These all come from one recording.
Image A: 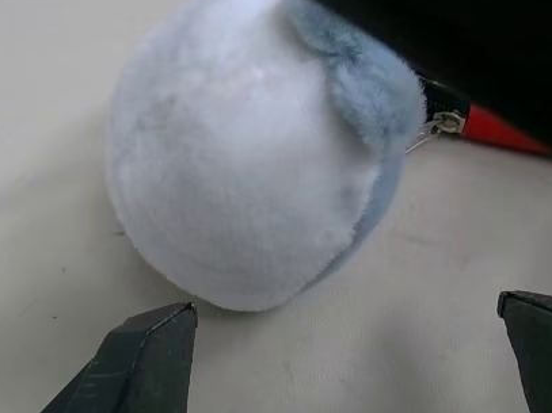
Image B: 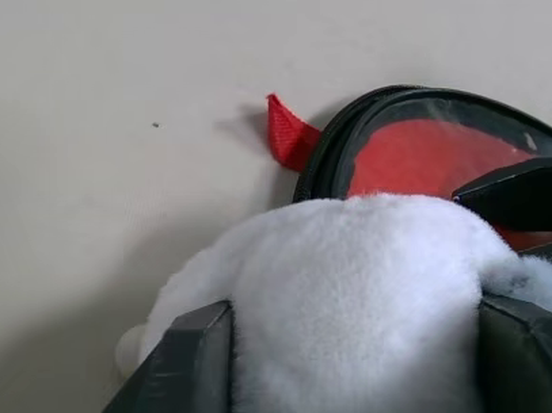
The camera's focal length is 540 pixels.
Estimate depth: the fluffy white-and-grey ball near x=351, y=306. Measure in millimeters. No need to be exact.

80 mm

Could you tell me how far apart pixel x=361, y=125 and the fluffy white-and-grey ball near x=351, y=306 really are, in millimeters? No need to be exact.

117 mm

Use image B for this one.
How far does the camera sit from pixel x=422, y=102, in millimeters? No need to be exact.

215 mm

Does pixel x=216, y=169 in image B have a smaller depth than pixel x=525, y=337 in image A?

No

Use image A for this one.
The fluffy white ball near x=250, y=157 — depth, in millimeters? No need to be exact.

103 mm

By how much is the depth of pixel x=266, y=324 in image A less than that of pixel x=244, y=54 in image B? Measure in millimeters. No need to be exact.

57 mm

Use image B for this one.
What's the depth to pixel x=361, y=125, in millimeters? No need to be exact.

187 mm

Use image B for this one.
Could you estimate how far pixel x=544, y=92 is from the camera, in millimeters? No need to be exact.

282 mm

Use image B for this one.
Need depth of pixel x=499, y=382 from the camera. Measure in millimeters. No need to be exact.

76 mm

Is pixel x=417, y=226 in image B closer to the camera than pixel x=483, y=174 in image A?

Yes

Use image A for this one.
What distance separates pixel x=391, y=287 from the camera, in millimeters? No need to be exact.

149 mm

